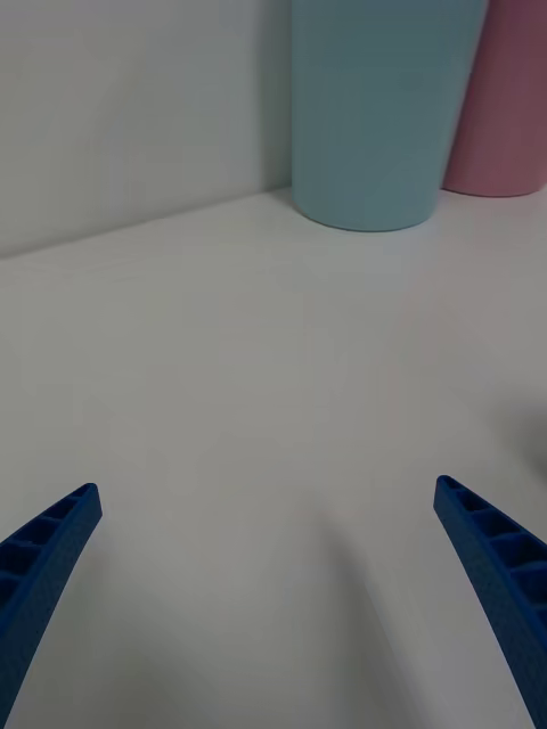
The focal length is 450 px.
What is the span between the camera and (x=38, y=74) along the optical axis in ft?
1.130

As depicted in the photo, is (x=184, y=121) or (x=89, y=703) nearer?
(x=89, y=703)

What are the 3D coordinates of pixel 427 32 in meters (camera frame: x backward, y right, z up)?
(-0.315, 0.111, 0.238)

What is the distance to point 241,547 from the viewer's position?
0.203m

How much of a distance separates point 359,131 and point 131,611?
1.213ft

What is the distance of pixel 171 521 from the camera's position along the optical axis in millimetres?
212

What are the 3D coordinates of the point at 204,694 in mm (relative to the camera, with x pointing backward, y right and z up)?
(-160, -24, -119)

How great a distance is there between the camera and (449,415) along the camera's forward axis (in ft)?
0.849

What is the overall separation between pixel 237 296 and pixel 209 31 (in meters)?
0.237

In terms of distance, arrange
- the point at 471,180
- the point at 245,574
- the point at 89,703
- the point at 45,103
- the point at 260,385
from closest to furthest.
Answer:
1. the point at 89,703
2. the point at 245,574
3. the point at 260,385
4. the point at 45,103
5. the point at 471,180

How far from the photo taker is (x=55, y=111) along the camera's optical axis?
0.363 m

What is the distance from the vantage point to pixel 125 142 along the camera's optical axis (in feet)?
1.318

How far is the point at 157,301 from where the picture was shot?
353 millimetres

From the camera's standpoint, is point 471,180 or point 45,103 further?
point 471,180

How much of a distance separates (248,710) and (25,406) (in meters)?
0.209

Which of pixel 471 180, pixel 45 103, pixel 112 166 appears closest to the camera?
pixel 45 103

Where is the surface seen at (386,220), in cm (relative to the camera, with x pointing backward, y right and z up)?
(-41.6, 10.7, 13.6)

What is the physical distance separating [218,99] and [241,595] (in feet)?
1.377

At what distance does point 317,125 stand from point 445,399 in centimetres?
26.2

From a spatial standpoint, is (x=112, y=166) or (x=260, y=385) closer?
(x=260, y=385)

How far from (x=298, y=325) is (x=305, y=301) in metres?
0.031

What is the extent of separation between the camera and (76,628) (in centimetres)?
17.8

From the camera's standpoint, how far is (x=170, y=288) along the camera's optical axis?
36.6cm
